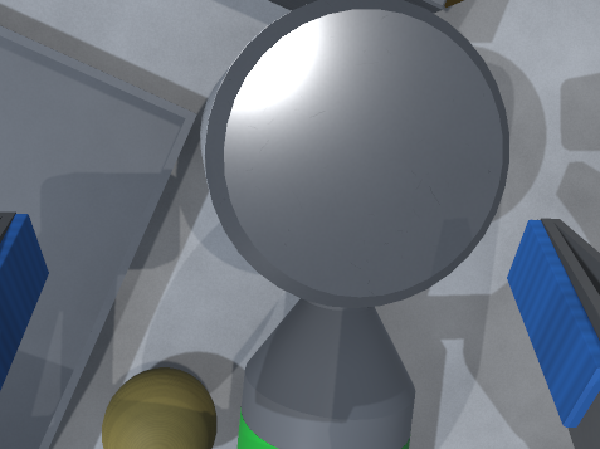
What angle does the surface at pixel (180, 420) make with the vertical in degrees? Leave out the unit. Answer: 51
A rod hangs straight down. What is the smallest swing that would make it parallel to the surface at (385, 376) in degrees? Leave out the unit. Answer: 45
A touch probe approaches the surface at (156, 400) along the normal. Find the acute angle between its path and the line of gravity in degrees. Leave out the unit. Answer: 53
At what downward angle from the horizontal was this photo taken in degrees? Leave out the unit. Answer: 75
